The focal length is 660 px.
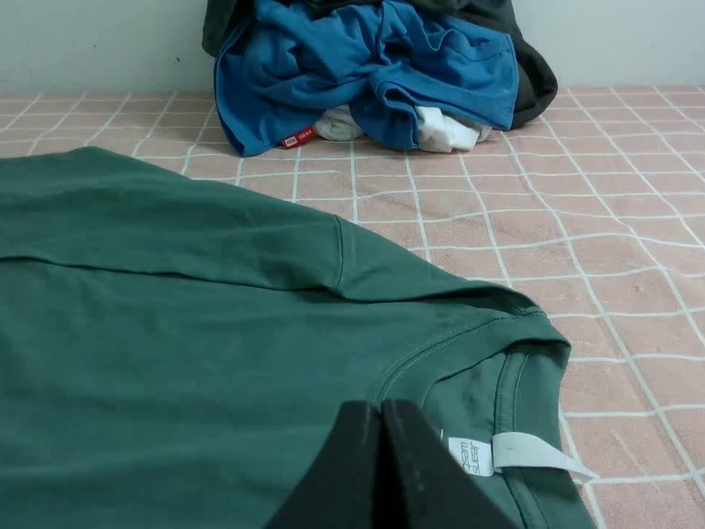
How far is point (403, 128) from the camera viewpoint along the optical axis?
58.6 centimetres

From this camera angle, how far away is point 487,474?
308mm

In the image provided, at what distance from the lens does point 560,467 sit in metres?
0.304

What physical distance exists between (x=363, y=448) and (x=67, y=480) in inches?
10.23

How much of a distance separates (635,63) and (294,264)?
1.673 feet

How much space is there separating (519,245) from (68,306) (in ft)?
0.988

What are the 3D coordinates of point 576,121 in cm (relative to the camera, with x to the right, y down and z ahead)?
(22.1, -14.1, 66.2)

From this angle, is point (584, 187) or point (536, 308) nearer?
point (536, 308)

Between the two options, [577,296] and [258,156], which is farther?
[258,156]

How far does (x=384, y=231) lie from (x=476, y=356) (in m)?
0.148

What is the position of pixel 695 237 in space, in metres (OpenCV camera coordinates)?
(0.247, -0.019, 0.479)

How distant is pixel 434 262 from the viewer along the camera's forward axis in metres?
0.458

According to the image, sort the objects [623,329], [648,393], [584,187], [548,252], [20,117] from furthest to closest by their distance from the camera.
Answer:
1. [20,117]
2. [584,187]
3. [548,252]
4. [623,329]
5. [648,393]

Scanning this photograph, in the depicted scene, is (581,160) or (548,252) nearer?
(548,252)

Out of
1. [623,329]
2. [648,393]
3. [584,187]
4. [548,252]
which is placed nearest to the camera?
[648,393]

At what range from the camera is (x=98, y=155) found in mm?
570

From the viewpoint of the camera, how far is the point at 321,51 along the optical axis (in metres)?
0.565

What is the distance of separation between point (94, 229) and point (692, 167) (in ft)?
1.598

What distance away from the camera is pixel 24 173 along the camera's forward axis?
0.559 m

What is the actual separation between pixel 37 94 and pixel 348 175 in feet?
1.320

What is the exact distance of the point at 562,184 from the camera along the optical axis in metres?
0.552

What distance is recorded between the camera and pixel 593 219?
0.504m

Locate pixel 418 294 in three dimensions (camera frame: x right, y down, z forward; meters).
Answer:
(0.042, 0.019, 0.420)
